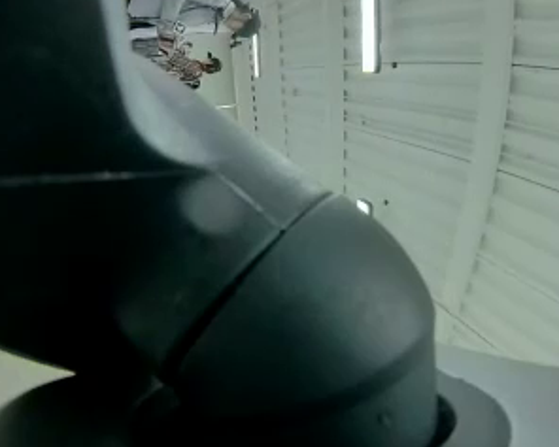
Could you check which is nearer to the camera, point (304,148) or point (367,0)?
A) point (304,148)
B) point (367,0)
B) point (367,0)
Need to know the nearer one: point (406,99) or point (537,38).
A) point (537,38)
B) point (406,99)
A) point (537,38)
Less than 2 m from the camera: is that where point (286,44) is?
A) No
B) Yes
A) No
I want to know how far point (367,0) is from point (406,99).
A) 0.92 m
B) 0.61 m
A) 0.92 m
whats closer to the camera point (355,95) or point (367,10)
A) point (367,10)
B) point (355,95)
A) point (367,10)
